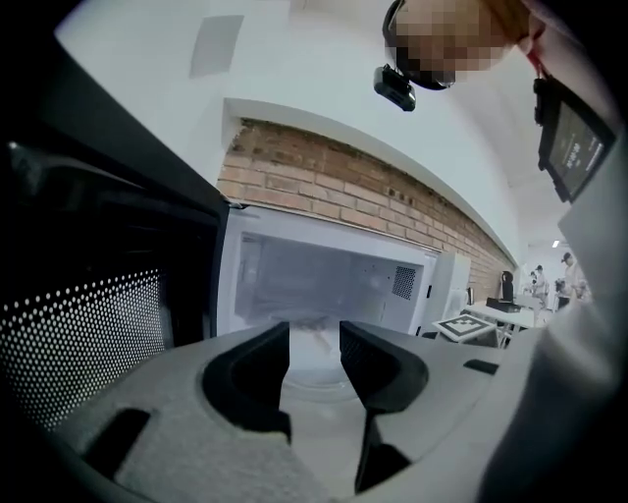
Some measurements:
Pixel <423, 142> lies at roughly 0.511 m from the camera.
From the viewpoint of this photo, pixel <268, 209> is 0.155 m away.
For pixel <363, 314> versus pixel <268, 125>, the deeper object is pixel <268, 125>.
